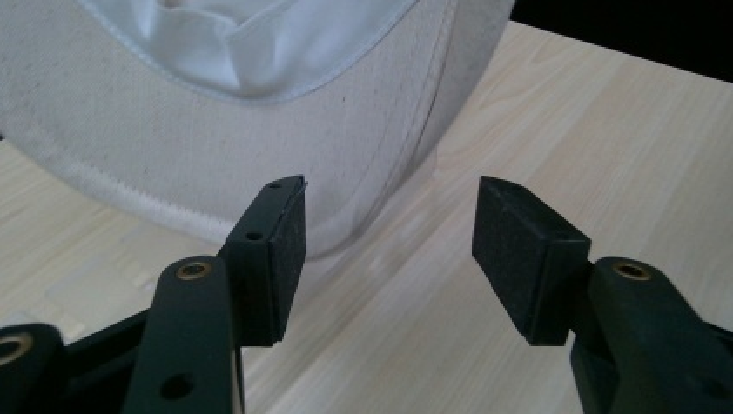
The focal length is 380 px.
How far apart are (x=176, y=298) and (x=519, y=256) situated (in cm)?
7.2

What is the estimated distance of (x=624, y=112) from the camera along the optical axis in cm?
30.5

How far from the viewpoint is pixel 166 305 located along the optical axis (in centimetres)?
6.4

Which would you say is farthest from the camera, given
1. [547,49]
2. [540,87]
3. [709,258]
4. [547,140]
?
[547,49]

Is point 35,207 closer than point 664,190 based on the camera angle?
No

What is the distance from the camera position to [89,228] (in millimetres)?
282

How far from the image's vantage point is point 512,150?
291mm

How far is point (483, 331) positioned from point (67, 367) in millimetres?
195

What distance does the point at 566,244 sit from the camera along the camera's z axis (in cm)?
7.7

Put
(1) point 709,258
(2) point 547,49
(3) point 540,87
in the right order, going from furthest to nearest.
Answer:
(2) point 547,49
(3) point 540,87
(1) point 709,258

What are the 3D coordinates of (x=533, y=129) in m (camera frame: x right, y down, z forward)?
(0.134, -0.062, 0.303)

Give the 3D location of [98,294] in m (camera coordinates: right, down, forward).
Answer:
(-0.177, 0.058, 0.248)

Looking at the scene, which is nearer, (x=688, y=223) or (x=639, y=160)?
(x=688, y=223)

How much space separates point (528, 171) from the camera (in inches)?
10.93

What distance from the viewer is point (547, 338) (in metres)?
0.09

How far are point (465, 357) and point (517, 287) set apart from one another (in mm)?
134

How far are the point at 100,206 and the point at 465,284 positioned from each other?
0.28 m

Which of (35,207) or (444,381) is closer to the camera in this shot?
(444,381)

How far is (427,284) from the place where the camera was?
23.2 cm

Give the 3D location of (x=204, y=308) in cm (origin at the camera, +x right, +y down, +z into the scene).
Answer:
(-2.7, 1.7, 6.3)

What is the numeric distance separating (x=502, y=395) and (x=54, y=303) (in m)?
0.28

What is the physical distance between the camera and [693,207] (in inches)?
9.68

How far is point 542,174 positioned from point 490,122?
0.07 metres
